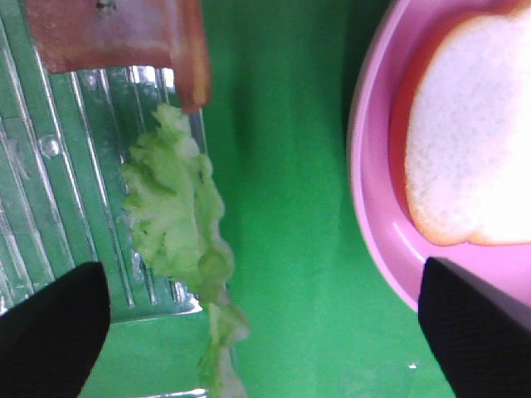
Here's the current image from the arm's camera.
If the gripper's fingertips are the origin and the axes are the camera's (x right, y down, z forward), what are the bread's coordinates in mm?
[76, -54, 33]

